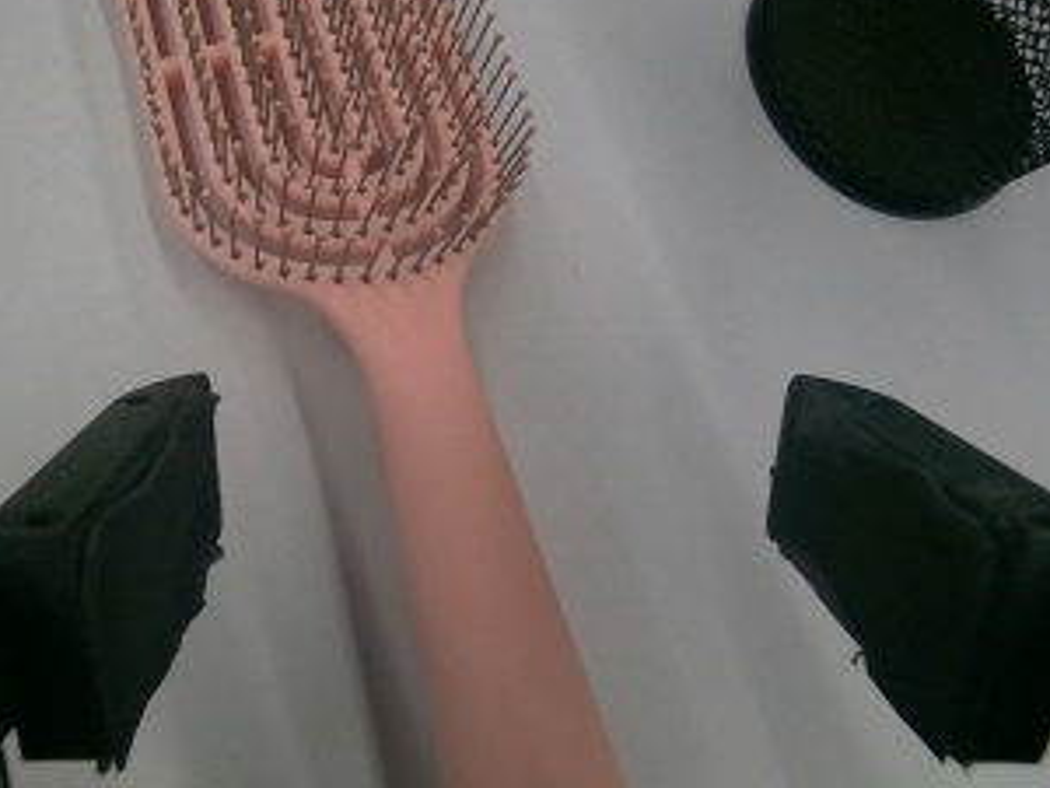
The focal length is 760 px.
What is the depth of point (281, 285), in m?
0.136
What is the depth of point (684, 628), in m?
0.152
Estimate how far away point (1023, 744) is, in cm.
6.8
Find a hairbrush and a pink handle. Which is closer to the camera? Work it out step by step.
Hairbrush: pixel (334, 103), depth ≈ 15.0 cm
Pink handle: pixel (519, 726), depth ≈ 11.6 cm
Comparison: 11.6 < 15.0
Closer to the camera: pink handle
